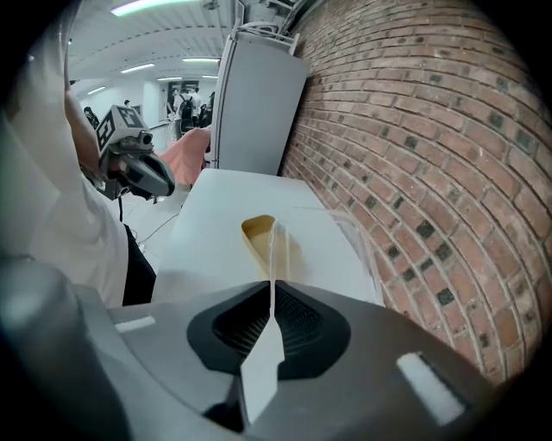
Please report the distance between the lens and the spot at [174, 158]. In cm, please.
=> Somewhere near 96.3 cm.
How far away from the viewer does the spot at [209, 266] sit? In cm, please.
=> 28.6 cm from the camera.
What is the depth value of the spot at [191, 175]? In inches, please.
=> The depth is 46.1 in.
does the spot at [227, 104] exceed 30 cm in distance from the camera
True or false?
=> true
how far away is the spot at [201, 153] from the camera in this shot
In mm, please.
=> It's 1111 mm away.
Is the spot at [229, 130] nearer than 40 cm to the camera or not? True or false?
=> false
